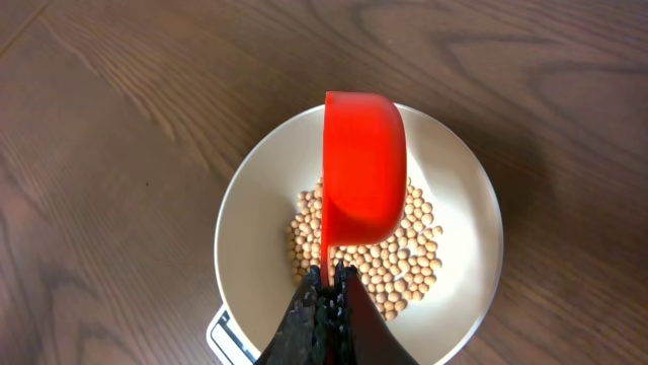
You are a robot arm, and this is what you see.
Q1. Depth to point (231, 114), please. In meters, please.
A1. approx. 0.383 m

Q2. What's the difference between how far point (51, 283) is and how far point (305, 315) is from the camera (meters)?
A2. approx. 0.306 m

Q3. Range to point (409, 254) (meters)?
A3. approx. 0.229 m

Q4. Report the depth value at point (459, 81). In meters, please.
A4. approx. 0.308 m

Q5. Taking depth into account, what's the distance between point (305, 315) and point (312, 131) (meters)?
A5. approx. 0.172 m

